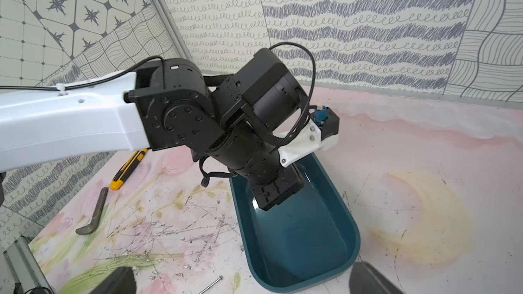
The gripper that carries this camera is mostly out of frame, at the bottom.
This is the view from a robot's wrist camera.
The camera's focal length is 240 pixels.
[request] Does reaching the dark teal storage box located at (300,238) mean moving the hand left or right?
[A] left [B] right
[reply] B
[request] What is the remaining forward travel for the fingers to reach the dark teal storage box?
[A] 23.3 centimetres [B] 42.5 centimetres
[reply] A
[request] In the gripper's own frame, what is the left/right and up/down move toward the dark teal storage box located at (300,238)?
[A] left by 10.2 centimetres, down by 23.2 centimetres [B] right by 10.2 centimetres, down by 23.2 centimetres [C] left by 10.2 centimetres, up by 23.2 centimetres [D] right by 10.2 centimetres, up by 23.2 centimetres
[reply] B
